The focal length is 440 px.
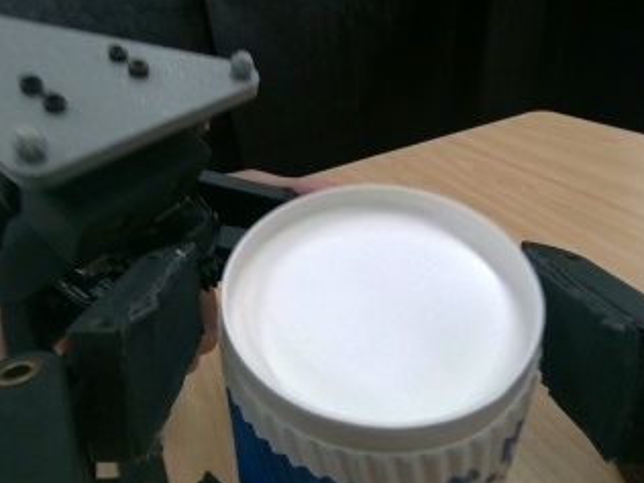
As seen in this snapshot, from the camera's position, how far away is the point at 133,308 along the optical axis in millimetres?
77

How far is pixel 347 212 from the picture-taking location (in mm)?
86

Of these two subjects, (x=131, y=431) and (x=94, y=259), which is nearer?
(x=131, y=431)

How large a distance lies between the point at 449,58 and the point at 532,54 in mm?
288

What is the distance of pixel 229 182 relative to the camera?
0.156 m

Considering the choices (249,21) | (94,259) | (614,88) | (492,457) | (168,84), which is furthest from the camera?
(614,88)

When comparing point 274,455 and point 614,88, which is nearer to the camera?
point 274,455

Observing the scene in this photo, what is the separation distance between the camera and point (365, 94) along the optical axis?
1325 millimetres

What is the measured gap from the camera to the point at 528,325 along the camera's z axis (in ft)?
0.262

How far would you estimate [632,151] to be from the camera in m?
0.474

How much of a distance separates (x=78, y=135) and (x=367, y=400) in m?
0.064

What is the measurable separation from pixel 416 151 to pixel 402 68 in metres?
0.877

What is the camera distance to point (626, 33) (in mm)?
1239

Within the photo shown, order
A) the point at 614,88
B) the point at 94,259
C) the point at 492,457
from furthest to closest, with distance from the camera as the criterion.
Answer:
the point at 614,88 → the point at 94,259 → the point at 492,457

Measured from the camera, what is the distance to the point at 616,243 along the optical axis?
342 millimetres

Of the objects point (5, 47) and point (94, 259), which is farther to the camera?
point (94, 259)

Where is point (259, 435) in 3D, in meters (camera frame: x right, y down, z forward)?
(-0.010, 0.030, 0.069)

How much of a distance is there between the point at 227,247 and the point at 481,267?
83 millimetres

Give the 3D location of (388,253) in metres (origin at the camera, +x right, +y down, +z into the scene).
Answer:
(0.012, 0.002, 0.080)

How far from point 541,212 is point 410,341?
1.224ft

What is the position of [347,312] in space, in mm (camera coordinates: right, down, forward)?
(4, 12, 72)

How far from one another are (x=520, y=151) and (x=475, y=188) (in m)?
0.110

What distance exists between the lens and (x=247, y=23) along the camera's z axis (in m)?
1.106
